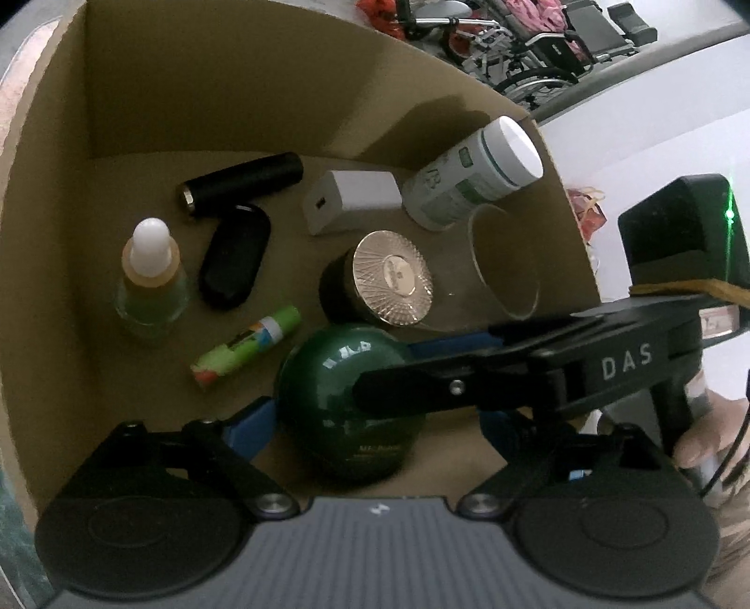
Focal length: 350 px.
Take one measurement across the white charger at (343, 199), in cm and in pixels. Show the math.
True size ≈ 6.8 cm
Endpoints: (302, 206), (399, 192)
Apparent size = √((399 - 302)² + (206 - 192)²) = 98 px
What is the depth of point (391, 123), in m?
0.230
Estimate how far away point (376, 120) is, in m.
0.223
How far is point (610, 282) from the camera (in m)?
1.488
